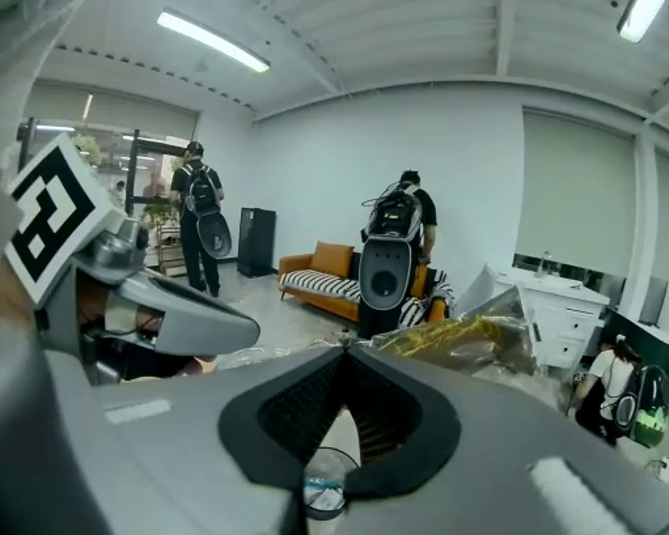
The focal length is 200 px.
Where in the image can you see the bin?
(322, 484)

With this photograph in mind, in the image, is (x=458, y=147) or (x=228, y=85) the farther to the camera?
(x=228, y=85)

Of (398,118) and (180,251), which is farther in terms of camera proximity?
(180,251)

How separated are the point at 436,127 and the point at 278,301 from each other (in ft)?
8.268

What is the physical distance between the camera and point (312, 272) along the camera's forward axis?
217.6 centimetres

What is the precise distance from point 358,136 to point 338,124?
0.362m

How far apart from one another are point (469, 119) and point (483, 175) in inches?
23.55

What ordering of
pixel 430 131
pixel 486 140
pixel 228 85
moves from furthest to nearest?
pixel 228 85, pixel 430 131, pixel 486 140

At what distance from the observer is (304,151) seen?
2.467 meters

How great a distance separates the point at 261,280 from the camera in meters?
2.802

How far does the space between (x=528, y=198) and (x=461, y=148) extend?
78.7 centimetres

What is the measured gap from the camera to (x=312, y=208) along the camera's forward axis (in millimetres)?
2537

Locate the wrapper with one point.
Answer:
[468,342]

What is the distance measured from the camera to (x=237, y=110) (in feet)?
8.569

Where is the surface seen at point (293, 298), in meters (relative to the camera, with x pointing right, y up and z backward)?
(-0.481, -0.375, -2.336)

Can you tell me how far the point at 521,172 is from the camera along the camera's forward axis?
1.206m

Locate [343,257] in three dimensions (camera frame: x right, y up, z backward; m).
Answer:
(0.099, 0.113, -2.138)

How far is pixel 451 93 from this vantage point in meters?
1.372

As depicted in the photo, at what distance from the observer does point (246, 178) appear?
10.623ft
